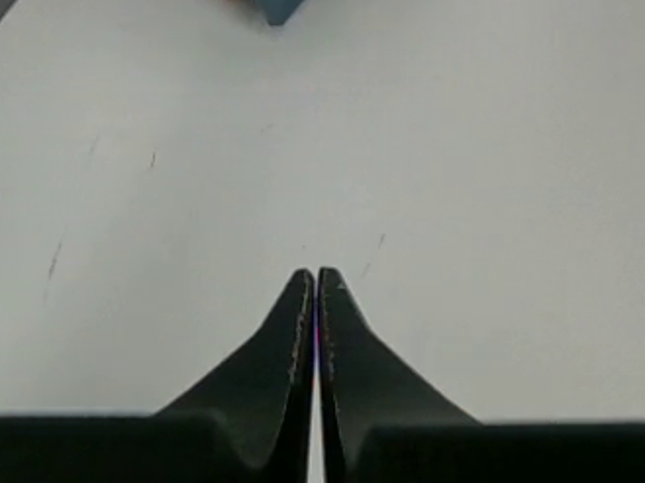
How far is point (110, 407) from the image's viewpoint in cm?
45.7

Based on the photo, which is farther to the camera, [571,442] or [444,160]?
[444,160]

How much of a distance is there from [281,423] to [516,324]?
0.475m

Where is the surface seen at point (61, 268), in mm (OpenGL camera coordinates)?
(-164, -16, -482)

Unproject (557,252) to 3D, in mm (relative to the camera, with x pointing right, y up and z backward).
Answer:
(172, -7, -561)

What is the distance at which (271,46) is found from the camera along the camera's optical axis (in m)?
0.579

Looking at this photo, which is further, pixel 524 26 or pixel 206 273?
pixel 524 26

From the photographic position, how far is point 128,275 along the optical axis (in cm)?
48.9

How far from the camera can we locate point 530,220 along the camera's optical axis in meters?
0.567

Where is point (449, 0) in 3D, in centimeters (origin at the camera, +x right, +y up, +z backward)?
(10.7, 20.2, -63.3)

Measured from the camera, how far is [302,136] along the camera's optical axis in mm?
554

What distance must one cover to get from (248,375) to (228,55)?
50.2 centimetres

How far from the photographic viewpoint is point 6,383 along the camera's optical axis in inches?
17.75

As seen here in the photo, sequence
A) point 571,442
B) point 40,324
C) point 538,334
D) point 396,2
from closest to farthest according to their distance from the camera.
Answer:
point 571,442
point 40,324
point 538,334
point 396,2

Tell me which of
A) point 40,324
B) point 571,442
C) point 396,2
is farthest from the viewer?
point 396,2

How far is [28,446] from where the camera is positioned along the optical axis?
0.113 feet

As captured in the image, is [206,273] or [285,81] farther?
[285,81]

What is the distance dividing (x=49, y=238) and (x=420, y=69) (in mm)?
305

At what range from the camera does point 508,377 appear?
0.515m

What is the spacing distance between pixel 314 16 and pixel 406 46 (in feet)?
0.254

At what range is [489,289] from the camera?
537 mm

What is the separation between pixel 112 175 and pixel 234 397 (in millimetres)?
450

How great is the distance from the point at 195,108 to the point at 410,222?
0.174 metres
